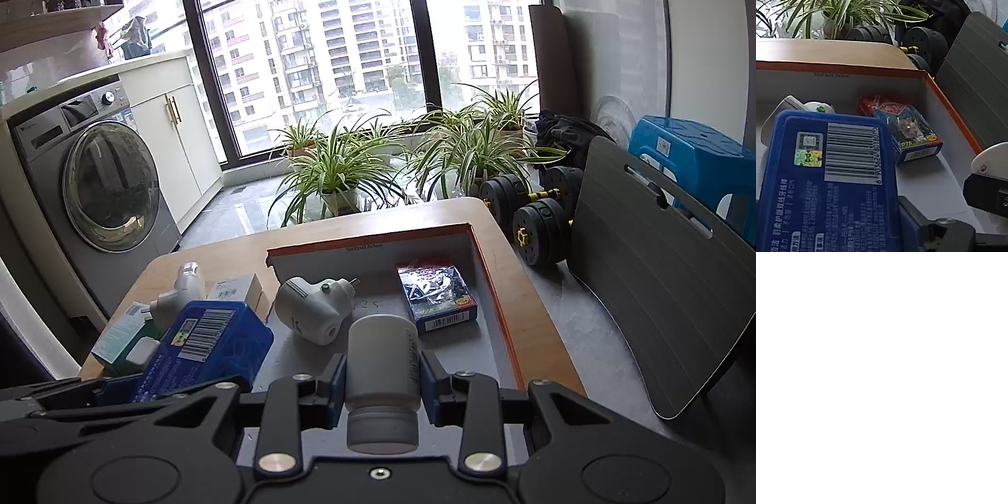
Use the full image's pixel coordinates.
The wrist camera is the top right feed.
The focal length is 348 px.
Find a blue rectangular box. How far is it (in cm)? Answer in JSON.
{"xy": [829, 203], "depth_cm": 13.1}
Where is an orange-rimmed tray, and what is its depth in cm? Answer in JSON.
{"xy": [947, 106], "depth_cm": 35.7}
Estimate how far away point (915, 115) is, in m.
0.373
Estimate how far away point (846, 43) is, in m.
0.522
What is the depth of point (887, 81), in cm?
38.8
